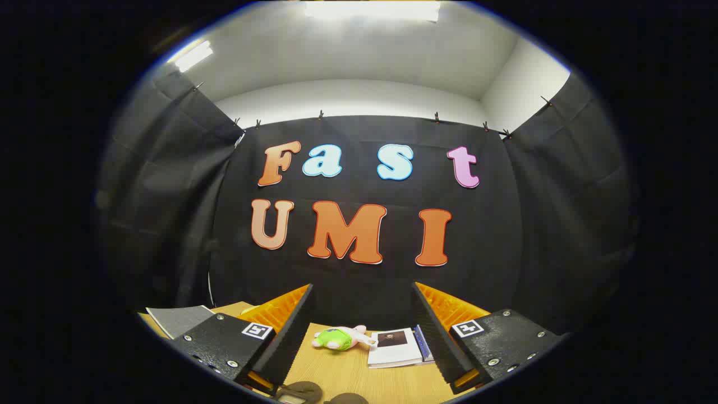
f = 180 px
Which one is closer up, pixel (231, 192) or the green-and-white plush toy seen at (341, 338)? The green-and-white plush toy seen at (341, 338).
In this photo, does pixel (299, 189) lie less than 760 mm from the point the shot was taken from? No.
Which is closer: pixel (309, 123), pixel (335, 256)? Pixel (335, 256).
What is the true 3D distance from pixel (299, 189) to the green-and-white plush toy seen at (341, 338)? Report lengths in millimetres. Roughly 834 mm.
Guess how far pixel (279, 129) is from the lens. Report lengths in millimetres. Roughly 1158 mm.
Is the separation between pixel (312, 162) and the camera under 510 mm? No.
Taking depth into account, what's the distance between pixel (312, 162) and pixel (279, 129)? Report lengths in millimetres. Roughly 524 mm.
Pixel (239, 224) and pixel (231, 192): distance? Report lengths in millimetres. Roughly 267 mm.
